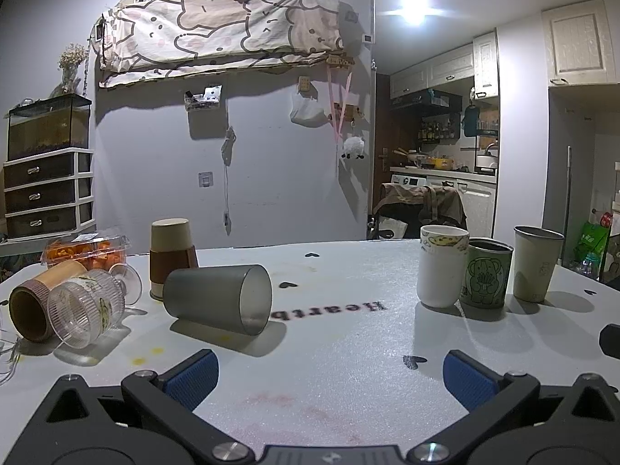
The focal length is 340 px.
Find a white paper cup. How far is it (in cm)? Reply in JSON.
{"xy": [444, 245], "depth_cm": 40.3}
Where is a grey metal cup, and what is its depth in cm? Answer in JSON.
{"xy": [223, 297], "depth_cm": 33.0}
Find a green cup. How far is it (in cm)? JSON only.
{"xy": [490, 258], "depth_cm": 41.8}
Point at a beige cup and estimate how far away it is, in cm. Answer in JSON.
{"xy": [172, 251], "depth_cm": 43.2}
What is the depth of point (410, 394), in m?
0.270
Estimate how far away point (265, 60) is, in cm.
108.5
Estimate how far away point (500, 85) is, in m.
1.780
